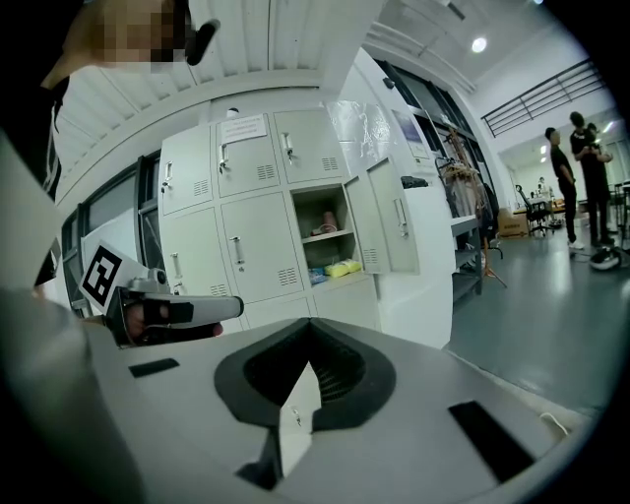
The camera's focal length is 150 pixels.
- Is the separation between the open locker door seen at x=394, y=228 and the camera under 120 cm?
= Yes.
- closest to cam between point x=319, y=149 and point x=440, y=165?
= point x=319, y=149
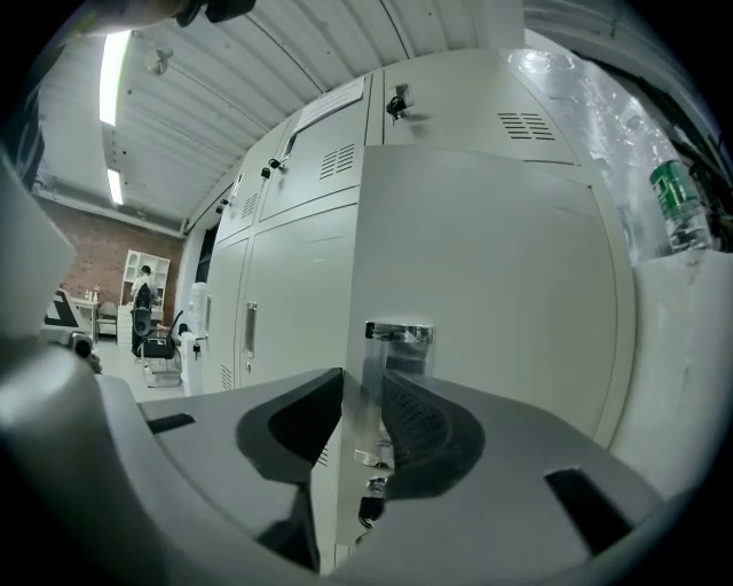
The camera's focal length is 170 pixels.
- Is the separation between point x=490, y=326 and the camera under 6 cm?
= No.
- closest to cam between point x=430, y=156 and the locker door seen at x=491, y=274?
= locker door seen at x=491, y=274
